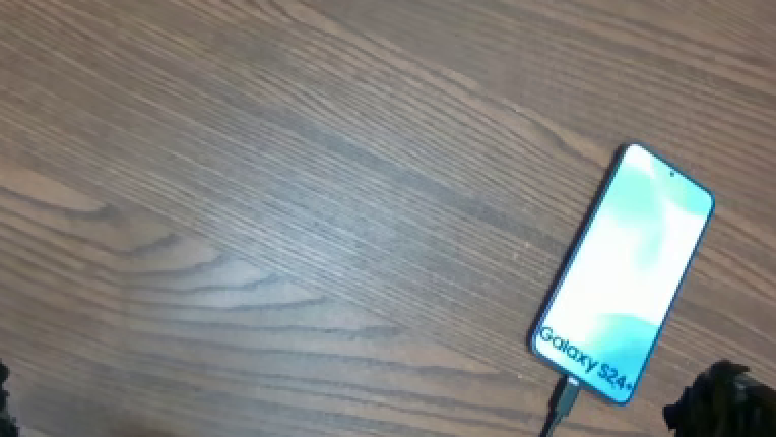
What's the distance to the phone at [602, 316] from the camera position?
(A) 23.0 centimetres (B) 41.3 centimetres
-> B
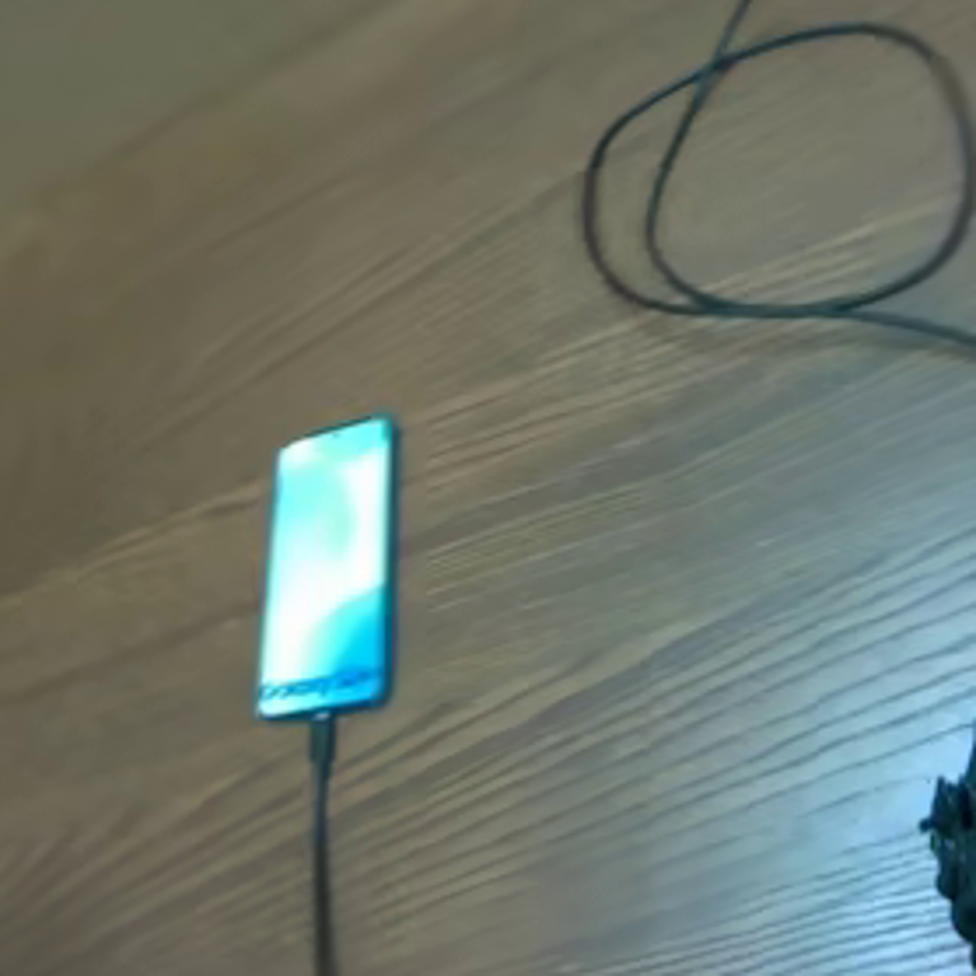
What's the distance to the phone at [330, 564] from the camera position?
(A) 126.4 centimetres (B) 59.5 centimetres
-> B
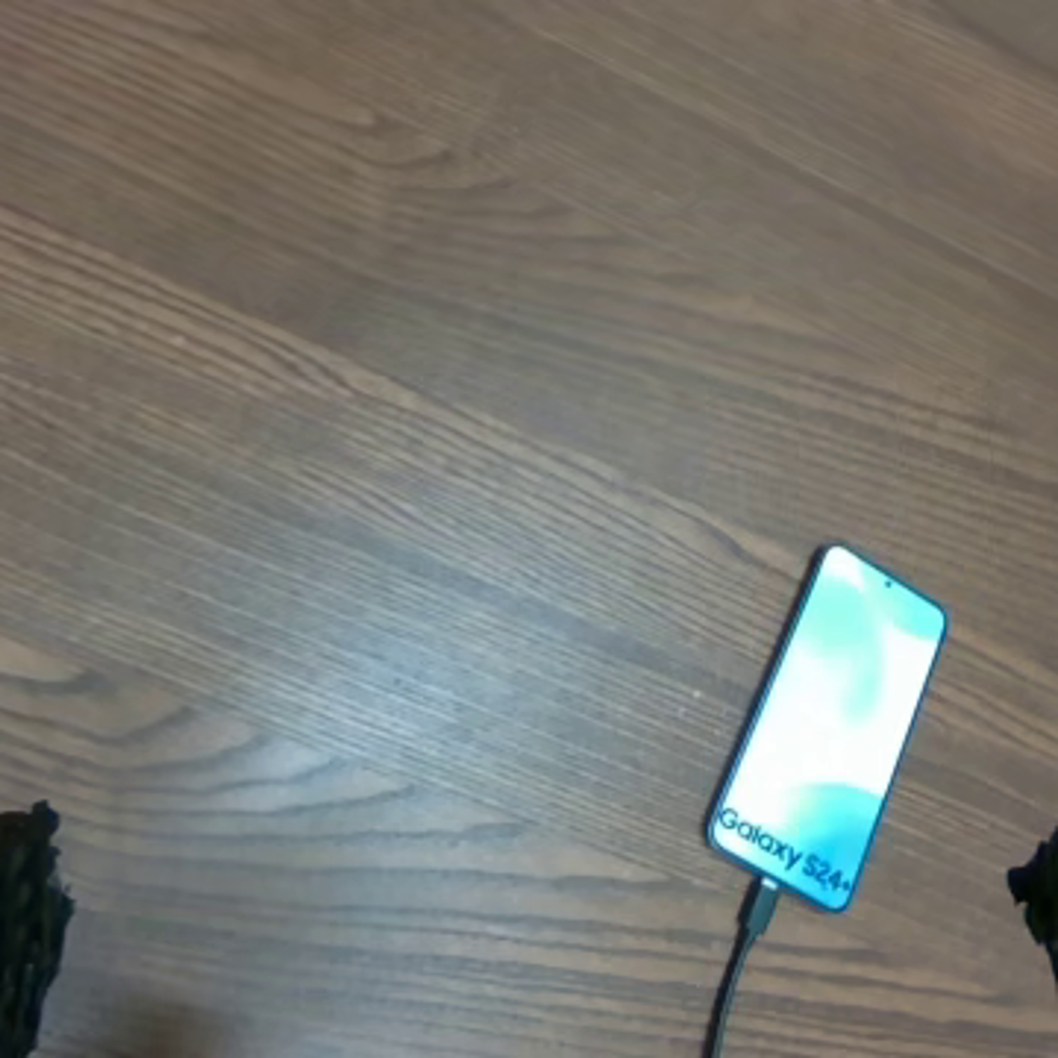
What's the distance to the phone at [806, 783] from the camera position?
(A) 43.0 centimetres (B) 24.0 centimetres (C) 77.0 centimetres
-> A
